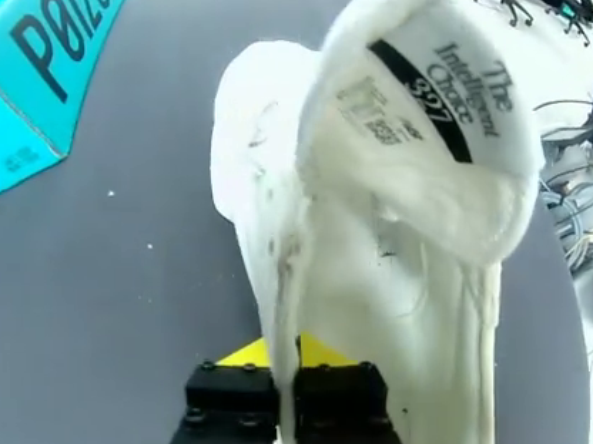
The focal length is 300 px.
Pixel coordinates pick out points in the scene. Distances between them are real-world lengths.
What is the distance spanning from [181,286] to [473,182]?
17.1cm

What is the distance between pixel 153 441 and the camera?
0.141m

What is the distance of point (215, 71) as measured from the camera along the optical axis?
0.816 ft

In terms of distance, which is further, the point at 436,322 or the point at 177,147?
the point at 177,147

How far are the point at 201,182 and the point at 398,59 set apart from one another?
166 mm

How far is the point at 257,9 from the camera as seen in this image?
291 mm

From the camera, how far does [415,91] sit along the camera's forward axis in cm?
7.7

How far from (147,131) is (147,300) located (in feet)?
0.467

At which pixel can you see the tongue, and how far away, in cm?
(435, 107), 7.7 cm

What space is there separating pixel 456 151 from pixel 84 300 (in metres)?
0.239

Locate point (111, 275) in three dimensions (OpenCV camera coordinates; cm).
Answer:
(-13.1, 3.8, 18.3)

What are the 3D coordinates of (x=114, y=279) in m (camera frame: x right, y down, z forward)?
(-0.128, 0.040, 0.182)

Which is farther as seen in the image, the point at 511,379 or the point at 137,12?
the point at 137,12

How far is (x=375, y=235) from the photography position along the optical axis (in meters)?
0.147

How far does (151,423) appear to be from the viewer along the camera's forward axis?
0.480 feet

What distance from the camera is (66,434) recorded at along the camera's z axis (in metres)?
0.135

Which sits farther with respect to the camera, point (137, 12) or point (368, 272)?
point (137, 12)

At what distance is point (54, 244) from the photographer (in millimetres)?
191
